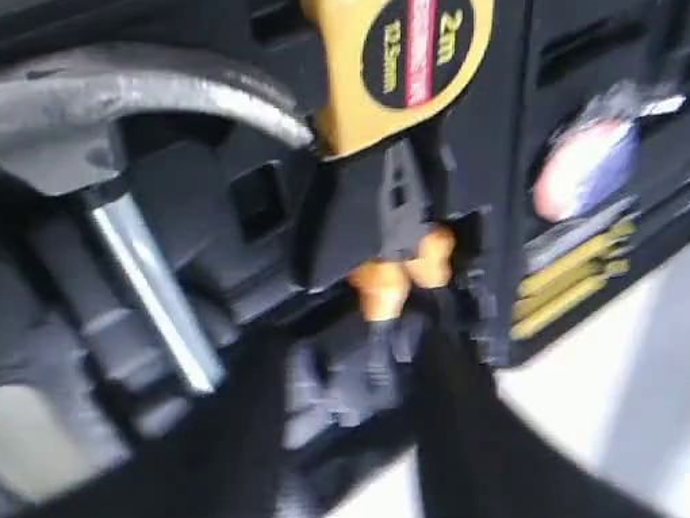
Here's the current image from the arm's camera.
Does point (439, 402) lie farther from the camera than point (549, 482)?
Answer: Yes
Is point (433, 459) nearer to the point the photo was taken from than point (164, 459)?
Answer: No
Tell me how far into the scene point (447, 449) sits, measured from the camera.
Answer: About 97 mm
If I'm looking through this camera, how far away is point (623, 514)?
Answer: About 66 mm
Please give distance of point (447, 449) from point (448, 353).
Answer: About 16 mm
